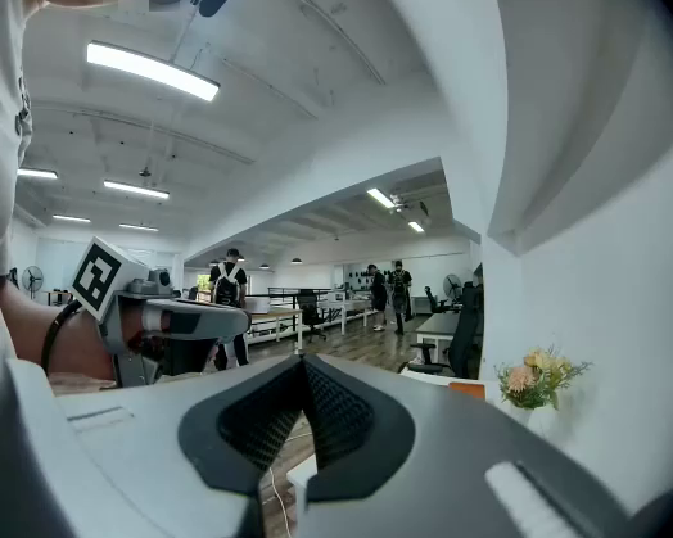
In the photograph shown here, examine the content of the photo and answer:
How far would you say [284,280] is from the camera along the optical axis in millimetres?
5804

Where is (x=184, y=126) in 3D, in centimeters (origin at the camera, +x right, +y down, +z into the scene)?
(-211.3, -206.5, 187.3)

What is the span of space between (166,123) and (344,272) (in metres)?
5.048

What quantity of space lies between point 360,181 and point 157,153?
3702 millimetres

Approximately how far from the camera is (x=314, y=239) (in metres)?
5.835

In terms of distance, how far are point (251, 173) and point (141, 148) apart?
2149 mm

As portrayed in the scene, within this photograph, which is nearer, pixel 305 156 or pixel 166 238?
pixel 305 156

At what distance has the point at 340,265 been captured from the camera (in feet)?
18.209

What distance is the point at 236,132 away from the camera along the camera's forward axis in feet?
7.588

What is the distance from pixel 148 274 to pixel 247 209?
3.237 metres

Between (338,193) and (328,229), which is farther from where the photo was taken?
(328,229)

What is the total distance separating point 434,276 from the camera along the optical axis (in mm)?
5682

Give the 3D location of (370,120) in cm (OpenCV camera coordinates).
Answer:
(38.0, -146.4, 165.4)

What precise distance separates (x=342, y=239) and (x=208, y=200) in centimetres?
393.2

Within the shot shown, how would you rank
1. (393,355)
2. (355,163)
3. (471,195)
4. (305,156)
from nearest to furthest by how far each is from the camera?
(471,195)
(355,163)
(305,156)
(393,355)

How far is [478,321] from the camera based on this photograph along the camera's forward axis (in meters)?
1.220

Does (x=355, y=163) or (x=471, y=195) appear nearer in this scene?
(x=471, y=195)

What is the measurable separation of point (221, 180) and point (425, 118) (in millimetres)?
4133

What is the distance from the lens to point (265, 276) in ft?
19.337

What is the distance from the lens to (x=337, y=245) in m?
5.818

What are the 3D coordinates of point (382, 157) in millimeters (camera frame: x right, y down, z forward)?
(426, -981, 1587)

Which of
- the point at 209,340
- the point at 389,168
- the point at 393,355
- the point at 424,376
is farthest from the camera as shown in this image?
the point at 393,355

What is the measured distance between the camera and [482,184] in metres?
0.784
